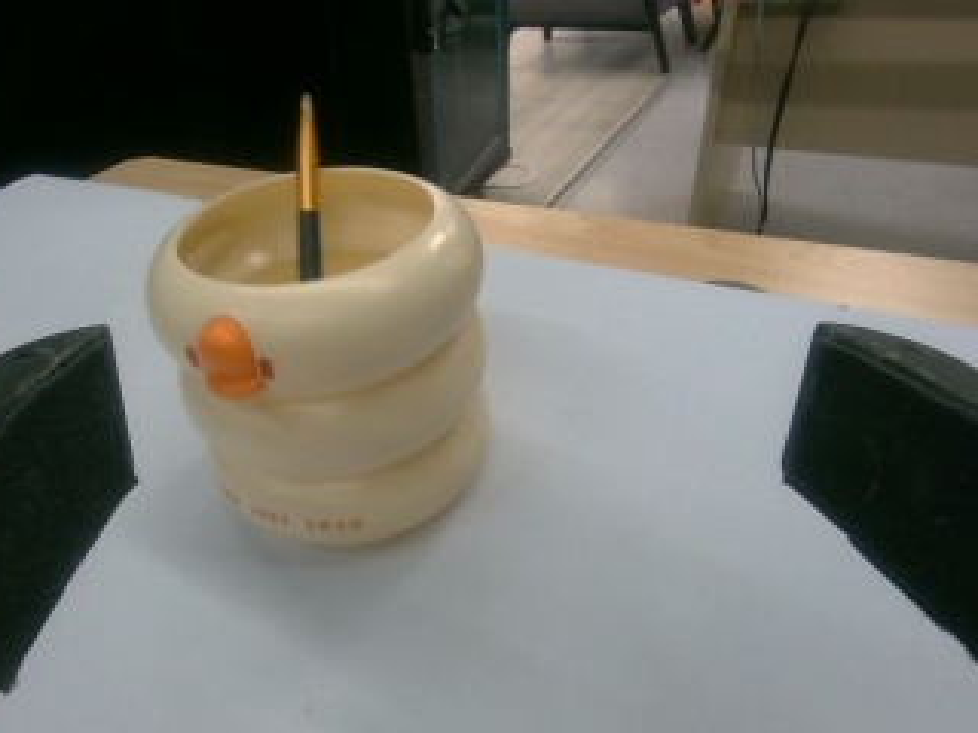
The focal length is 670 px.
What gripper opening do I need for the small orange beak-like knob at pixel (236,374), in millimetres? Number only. 21
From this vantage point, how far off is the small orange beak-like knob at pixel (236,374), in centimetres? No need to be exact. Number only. 17
